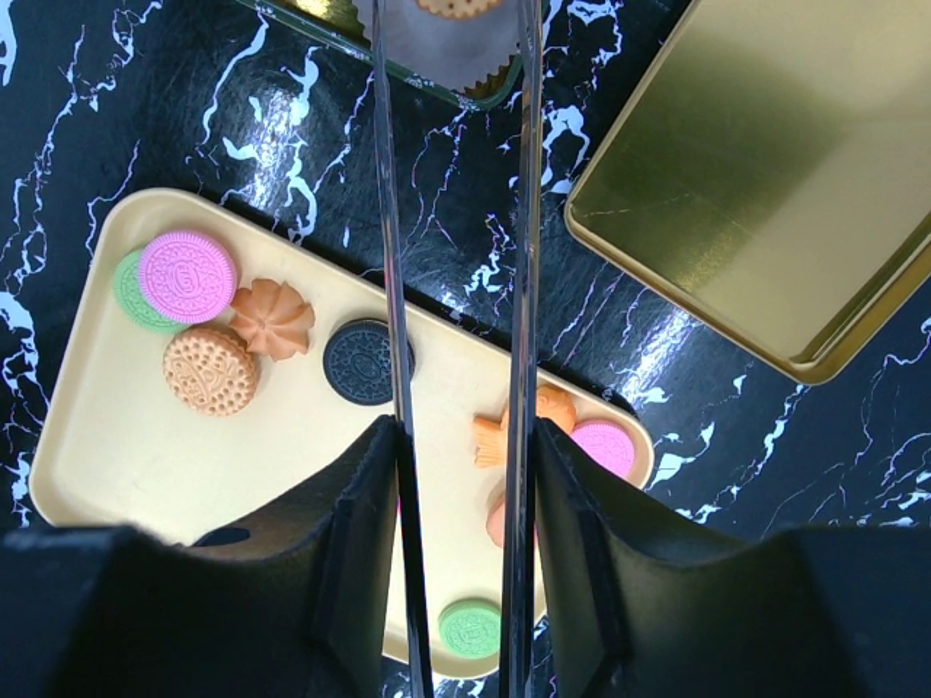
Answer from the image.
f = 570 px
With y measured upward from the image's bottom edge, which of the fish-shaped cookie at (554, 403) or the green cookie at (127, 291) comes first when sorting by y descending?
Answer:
The green cookie
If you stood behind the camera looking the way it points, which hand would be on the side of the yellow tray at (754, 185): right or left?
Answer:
Right
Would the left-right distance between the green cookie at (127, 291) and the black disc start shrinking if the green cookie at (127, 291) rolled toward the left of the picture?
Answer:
No
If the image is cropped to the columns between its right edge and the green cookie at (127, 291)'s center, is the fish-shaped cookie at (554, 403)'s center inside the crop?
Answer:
Yes
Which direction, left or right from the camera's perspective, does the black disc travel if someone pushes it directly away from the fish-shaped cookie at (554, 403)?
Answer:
Left
